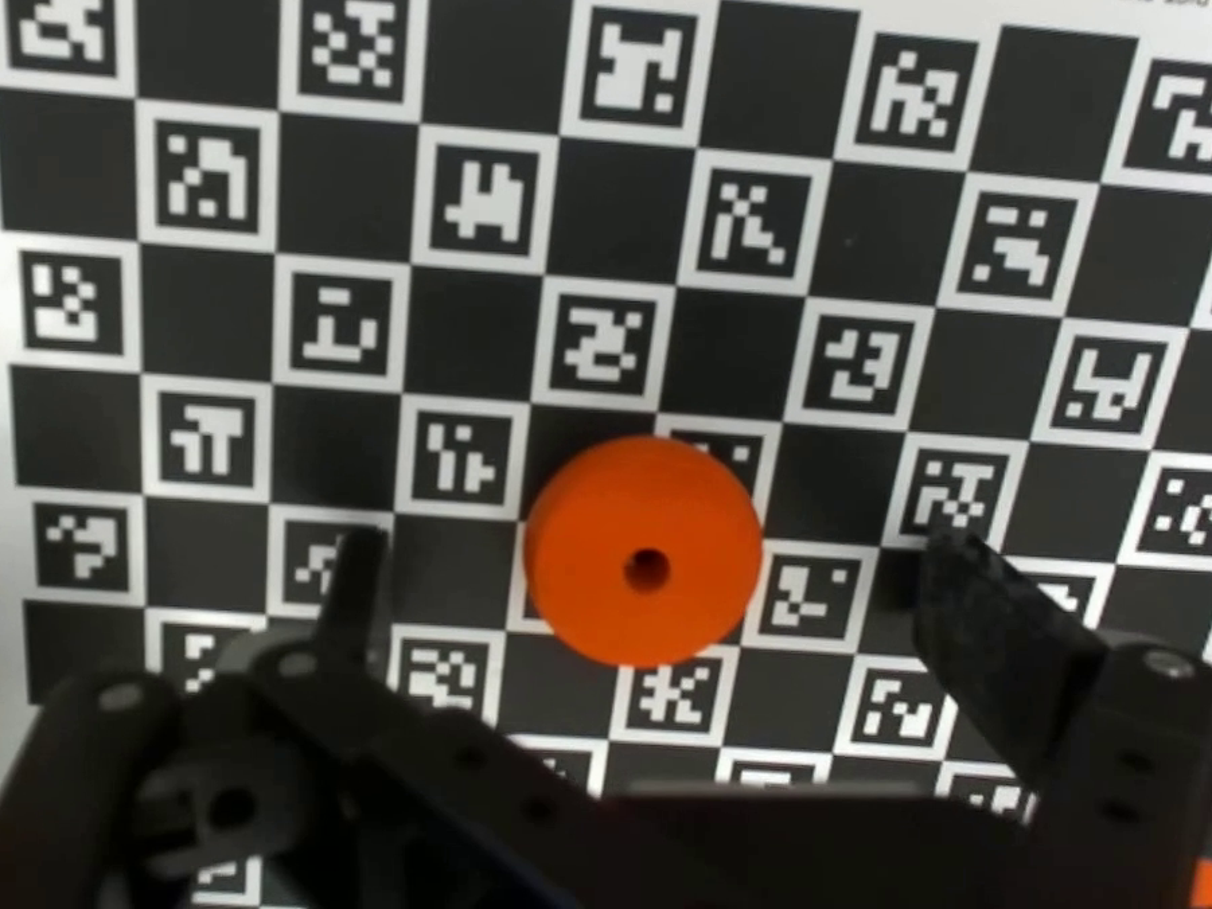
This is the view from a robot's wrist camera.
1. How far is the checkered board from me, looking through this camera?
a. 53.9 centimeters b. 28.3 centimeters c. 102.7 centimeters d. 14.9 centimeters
d
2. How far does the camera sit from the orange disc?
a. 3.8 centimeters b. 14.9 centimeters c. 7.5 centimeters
b
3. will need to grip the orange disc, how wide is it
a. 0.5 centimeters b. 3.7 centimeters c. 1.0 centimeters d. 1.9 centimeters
b
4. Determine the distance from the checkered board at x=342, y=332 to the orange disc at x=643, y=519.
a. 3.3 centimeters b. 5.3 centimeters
b
